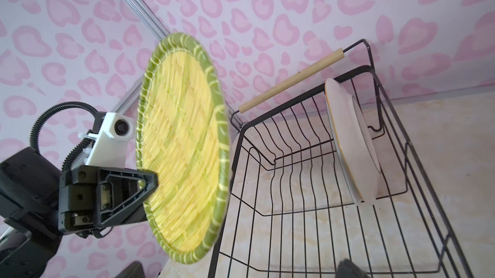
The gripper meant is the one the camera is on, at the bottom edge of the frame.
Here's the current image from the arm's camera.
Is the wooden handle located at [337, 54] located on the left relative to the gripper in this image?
No
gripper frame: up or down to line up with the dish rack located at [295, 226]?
Down
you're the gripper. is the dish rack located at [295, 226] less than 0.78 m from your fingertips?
Yes
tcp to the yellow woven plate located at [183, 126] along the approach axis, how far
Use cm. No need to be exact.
11 cm
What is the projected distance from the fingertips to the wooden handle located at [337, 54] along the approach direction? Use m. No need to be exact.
0.35 m
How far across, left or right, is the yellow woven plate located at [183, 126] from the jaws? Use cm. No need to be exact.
5 cm to the left
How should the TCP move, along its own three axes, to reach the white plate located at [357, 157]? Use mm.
170 mm to the right / 30 mm down / 184 mm forward
